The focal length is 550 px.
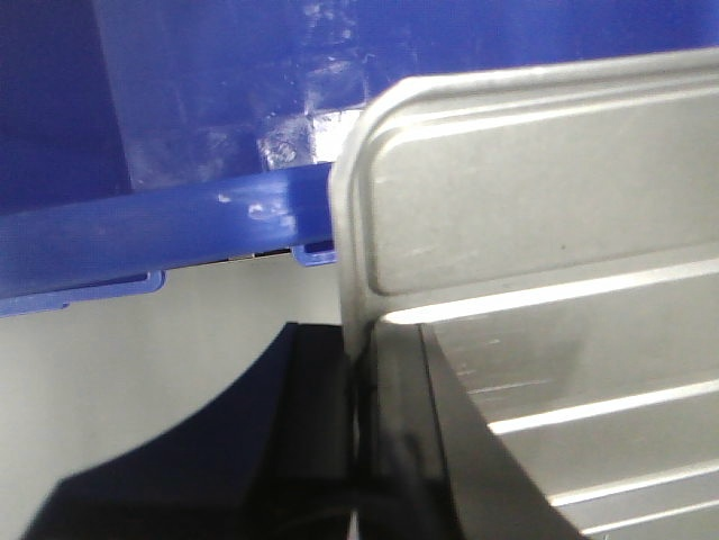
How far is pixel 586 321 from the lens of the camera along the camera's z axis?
0.428 ft

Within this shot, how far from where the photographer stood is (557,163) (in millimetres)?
114

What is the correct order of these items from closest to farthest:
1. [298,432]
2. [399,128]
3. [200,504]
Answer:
1. [200,504]
2. [298,432]
3. [399,128]

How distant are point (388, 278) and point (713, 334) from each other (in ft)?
0.285

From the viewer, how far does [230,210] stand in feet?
0.411

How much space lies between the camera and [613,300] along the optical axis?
0.422 ft

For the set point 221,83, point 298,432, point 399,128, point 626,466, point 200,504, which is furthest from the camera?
point 221,83

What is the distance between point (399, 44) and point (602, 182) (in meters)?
0.195

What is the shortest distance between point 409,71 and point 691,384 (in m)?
0.200

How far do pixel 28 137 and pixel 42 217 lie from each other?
0.110 metres

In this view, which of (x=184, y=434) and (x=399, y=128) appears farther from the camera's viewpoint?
(x=399, y=128)

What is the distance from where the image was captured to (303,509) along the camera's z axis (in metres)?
0.068

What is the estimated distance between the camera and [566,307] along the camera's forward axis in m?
0.127

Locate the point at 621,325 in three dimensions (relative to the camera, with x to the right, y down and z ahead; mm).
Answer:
(65, 19, 133)

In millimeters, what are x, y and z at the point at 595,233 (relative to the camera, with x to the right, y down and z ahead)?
(54, -2, 121)

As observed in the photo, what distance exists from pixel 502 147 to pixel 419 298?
36 mm

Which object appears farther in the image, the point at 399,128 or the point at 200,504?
the point at 399,128

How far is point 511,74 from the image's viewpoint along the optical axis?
11.0 cm

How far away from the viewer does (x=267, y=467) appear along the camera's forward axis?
0.065m

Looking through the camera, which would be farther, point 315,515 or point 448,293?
point 448,293

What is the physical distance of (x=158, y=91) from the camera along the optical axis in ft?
0.934

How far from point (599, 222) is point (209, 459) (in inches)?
3.73

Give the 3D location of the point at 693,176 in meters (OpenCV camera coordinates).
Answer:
(0.075, -0.015, 0.122)
